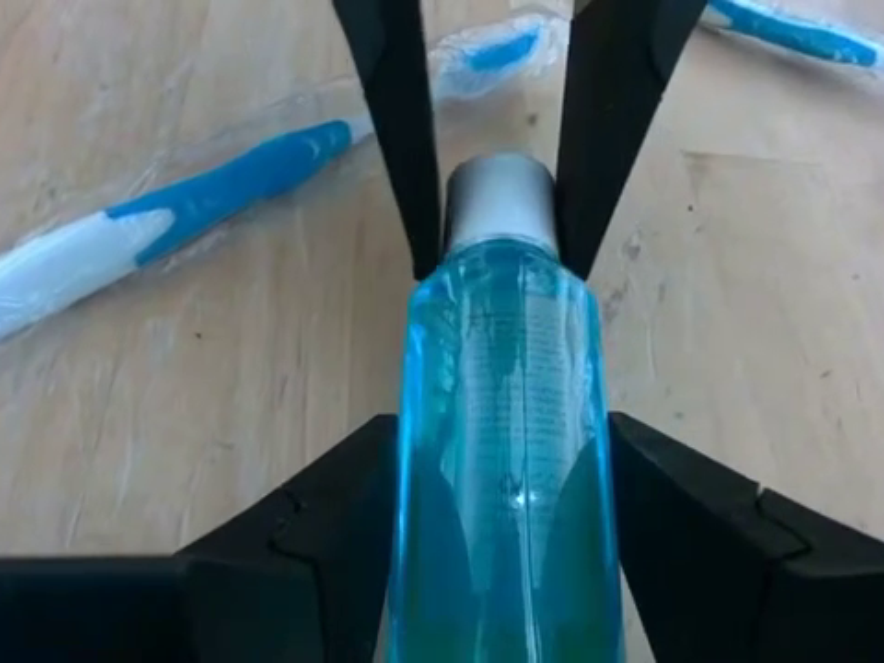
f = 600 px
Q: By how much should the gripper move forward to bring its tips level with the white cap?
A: Approximately 0.7 inches.
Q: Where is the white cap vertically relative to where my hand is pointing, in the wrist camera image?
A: Go 1.7 inches up.
